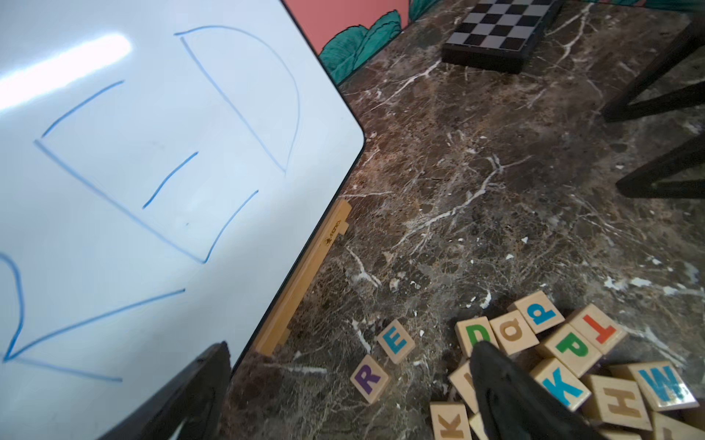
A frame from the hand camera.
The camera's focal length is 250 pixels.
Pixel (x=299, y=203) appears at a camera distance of 30.1cm.
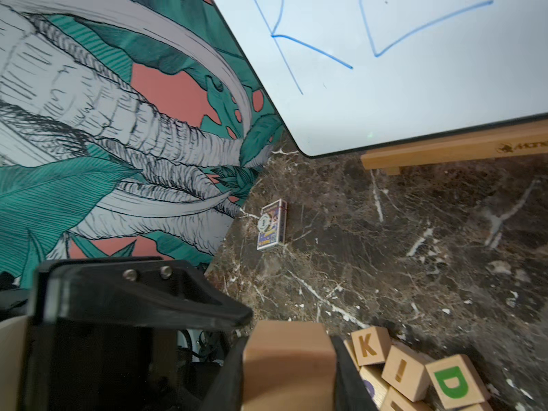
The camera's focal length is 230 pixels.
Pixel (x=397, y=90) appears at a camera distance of 22.6cm.
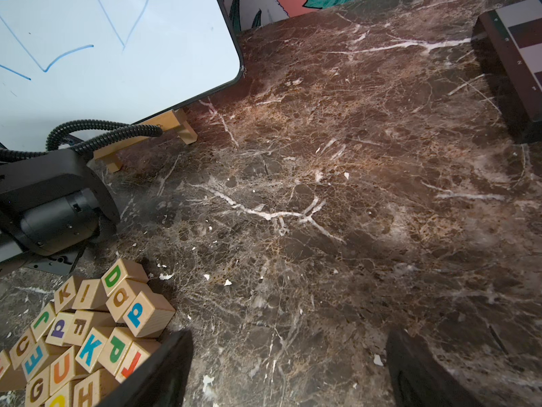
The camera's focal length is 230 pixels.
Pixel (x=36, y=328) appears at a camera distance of 27.6cm.
